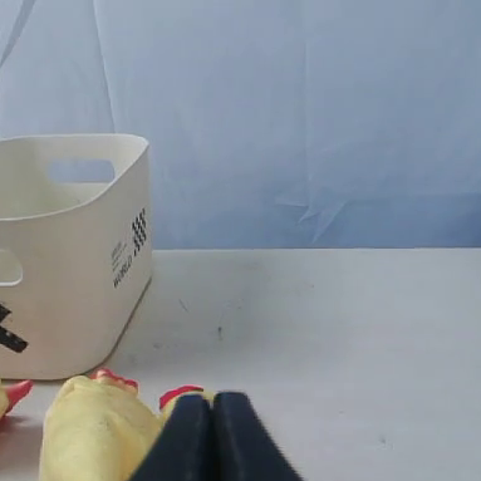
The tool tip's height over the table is 0.208 metres.
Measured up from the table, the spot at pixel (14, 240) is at 0.131 metres.
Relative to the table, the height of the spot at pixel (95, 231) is 0.120 metres.
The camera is 0.289 metres above the table.
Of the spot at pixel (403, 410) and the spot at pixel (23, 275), the spot at pixel (403, 410) is lower.
